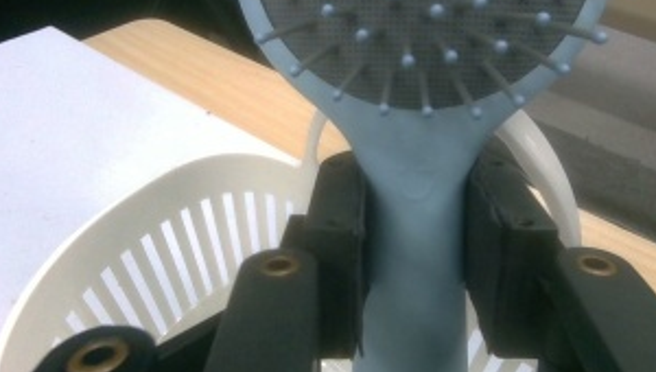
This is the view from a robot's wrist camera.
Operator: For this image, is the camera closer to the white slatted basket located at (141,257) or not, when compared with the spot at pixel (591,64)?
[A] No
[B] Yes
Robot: B
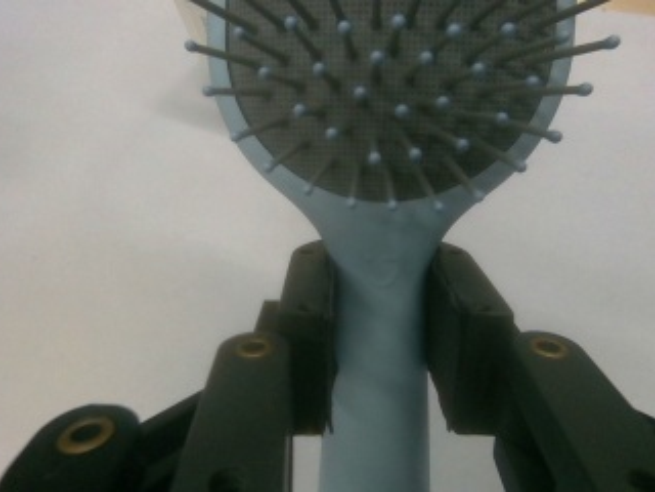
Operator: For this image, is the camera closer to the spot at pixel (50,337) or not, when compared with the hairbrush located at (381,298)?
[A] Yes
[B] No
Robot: B
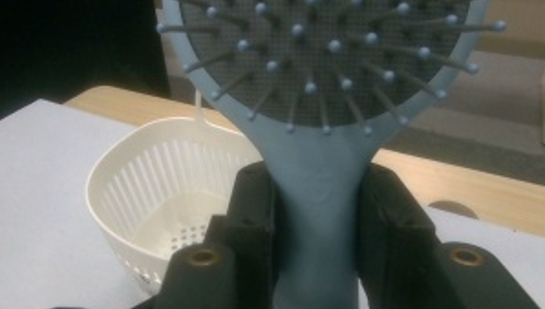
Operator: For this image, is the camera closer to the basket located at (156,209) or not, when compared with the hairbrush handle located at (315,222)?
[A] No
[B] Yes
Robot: A
